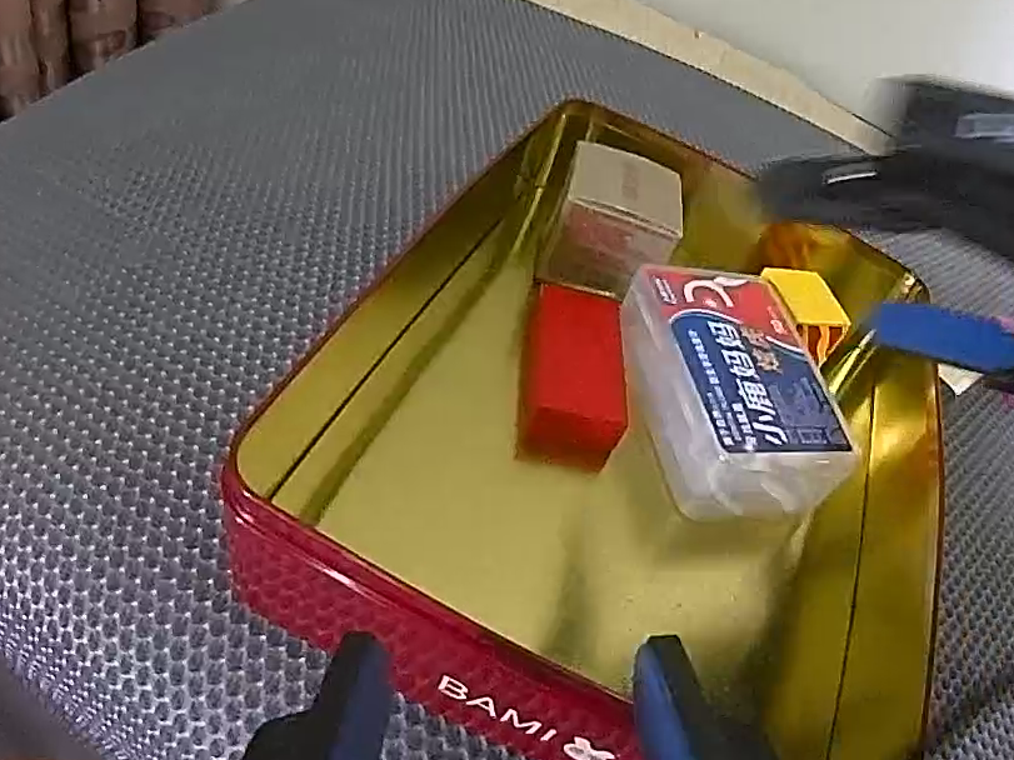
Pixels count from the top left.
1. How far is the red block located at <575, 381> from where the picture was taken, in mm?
The distance from the camera to the red block located at <575, 381> is 248 mm.
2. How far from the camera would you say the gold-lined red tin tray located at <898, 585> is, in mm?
The camera is separated from the gold-lined red tin tray located at <898, 585> by 210 mm.
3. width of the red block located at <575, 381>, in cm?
The real width of the red block located at <575, 381> is roughly 3.4 cm.
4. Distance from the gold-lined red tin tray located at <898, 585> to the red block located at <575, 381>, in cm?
The distance separating the red block located at <575, 381> and the gold-lined red tin tray located at <898, 585> is roughly 12.2 cm.
